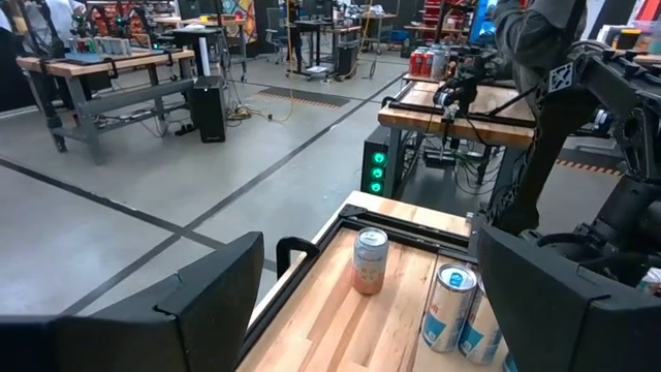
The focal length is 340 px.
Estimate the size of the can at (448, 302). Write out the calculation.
Physical span: about 13.9 cm
Edges: (435, 351), (460, 264)
Apparent span = sqrt((460 - 435)^2 + (351 - 264)^2) = 91 px
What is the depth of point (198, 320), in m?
0.068
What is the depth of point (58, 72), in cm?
261.0
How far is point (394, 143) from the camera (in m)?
2.070
